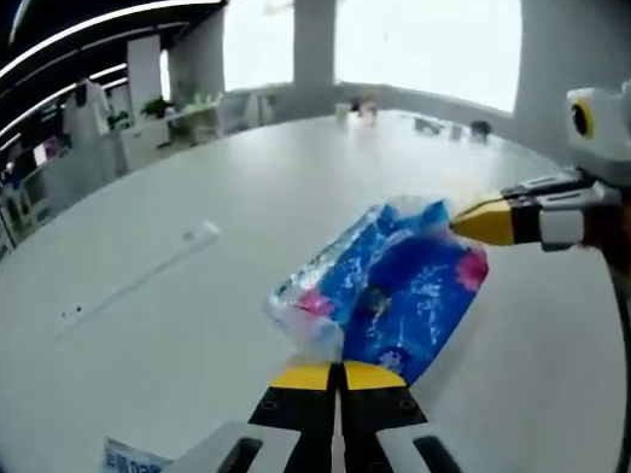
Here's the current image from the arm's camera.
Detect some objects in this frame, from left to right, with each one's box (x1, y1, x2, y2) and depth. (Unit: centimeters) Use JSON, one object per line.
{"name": "green potted plant", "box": [141, 97, 173, 119], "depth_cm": 217.3}
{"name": "clear plastic packet", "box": [263, 198, 489, 384], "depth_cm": 14.8}
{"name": "small black object", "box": [414, 117, 443, 135], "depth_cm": 101.9}
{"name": "small black object", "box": [471, 121, 492, 141], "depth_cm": 106.8}

